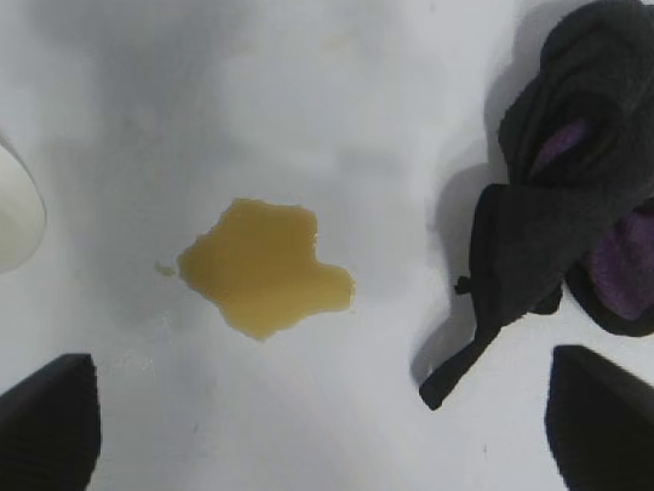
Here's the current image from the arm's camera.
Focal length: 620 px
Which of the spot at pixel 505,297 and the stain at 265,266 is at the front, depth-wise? The spot at pixel 505,297
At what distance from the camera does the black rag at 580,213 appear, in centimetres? About 19.8 cm
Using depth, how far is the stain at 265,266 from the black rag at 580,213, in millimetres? About 130 mm
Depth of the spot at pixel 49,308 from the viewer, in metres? About 0.301 m
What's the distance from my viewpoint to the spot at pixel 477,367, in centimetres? About 25.2 cm
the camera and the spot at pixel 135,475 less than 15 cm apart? No
